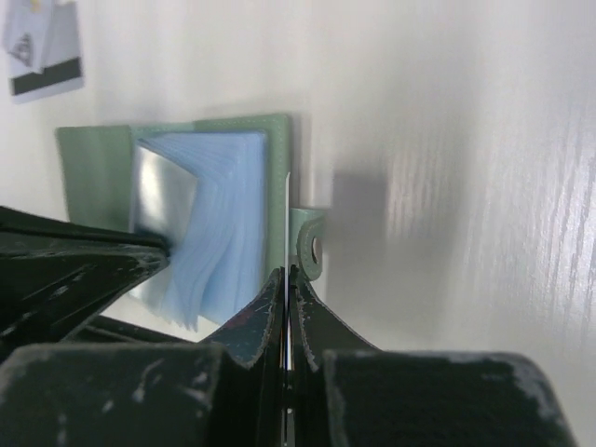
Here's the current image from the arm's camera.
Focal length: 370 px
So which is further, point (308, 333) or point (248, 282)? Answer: point (248, 282)
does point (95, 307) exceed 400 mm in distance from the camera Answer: no
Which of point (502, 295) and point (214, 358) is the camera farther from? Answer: point (502, 295)
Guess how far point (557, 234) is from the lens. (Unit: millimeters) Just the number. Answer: 126
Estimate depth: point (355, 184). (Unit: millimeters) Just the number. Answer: 157
